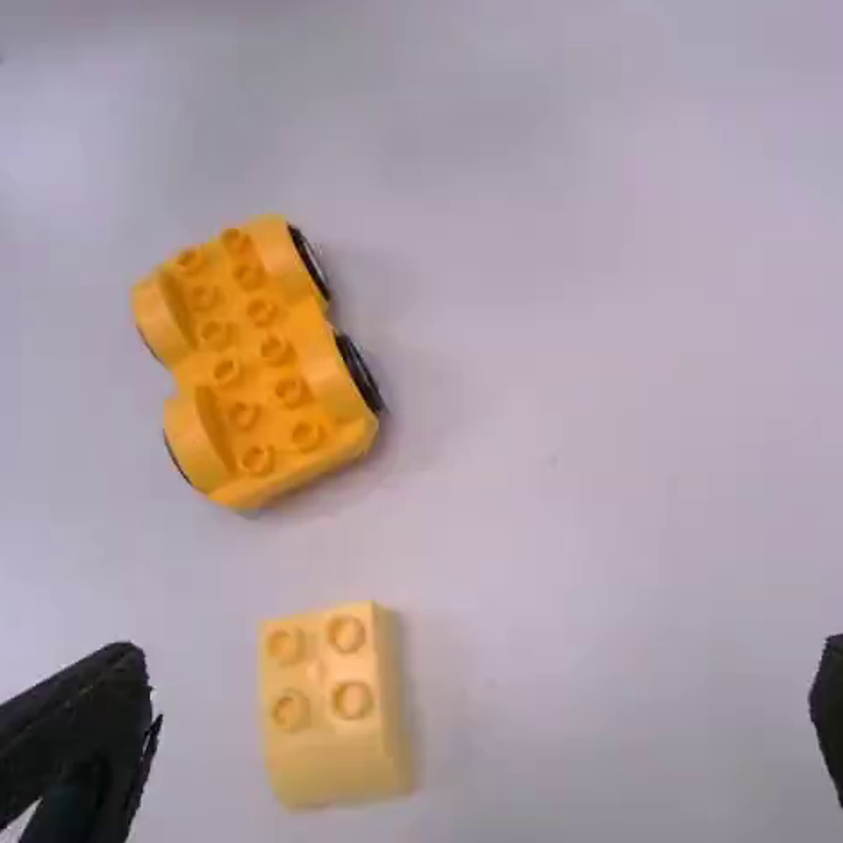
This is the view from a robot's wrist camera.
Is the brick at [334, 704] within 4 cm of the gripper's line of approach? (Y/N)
N
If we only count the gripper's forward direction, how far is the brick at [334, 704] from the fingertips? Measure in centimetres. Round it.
5 cm
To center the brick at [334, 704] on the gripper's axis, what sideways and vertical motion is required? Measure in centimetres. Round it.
4 cm to the left / 6 cm down
